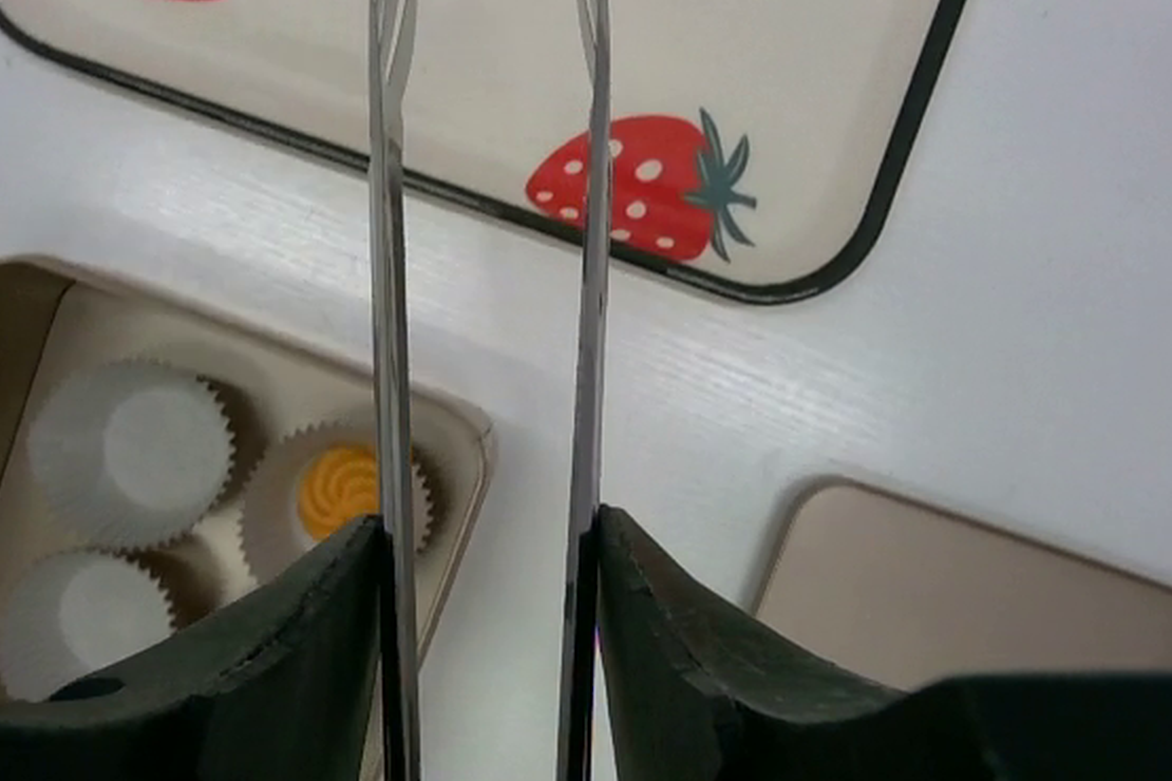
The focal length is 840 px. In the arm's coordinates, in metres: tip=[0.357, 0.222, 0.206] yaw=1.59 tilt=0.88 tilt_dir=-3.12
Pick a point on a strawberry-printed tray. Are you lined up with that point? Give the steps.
Strawberry-printed tray: at (780, 36)
Going straight down, the gripper lands at: (513, 473)
Gap right in the picture ~ 0.103 m
Gap up in the picture ~ 0.163 m
Picture right, in the arm's axes = (cos(yaw), sin(yaw)) = (cos(1.59), sin(1.59)) = (-0.019, 1.000)
Picture up, in the arm's axes = (-sin(yaw), cos(yaw)) = (-1.000, -0.019)
Move = gap right * picture right + gap up * picture up = 0.103 * (-0.019, 1.000) + 0.163 * (-1.000, -0.019) = (-0.165, 0.100) m
Goal = tip + move = (0.357, 0.222) + (-0.165, 0.100) = (0.192, 0.322) m
Length of the move = sqrt((-0.165)**2 + 0.100**2) = 0.193 m
Lined up (within 0.02 m)? 0.193 >= 0.02, so no
